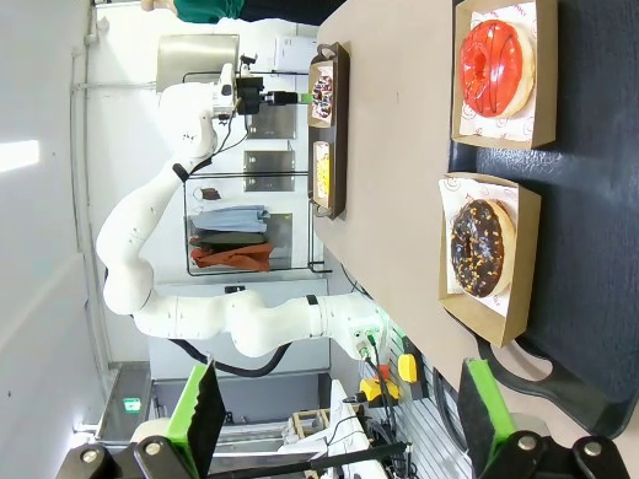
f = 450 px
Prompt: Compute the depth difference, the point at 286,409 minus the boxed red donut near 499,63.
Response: 463.4 cm

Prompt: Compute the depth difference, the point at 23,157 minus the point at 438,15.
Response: 212.6 cm

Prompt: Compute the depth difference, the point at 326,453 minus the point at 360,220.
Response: 39.5 cm

